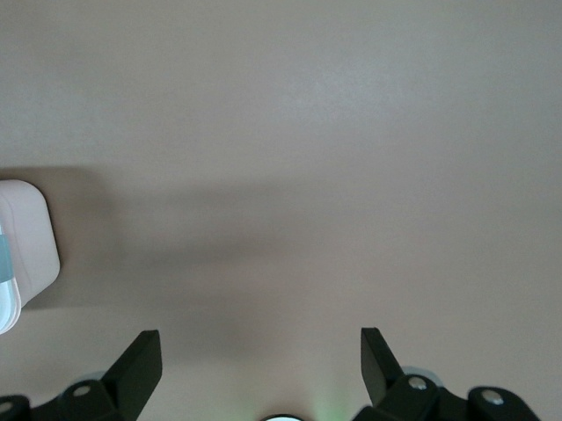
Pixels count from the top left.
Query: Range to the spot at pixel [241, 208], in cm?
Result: 58.2 cm.
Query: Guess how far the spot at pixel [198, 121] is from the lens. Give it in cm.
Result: 55.1 cm.
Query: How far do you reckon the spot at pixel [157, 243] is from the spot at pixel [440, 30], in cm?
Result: 57.1 cm.
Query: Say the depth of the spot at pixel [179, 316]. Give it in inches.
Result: 24.9 in.
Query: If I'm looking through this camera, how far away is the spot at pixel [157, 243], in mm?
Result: 600 mm.
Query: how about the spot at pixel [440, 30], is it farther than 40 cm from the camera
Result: Yes.
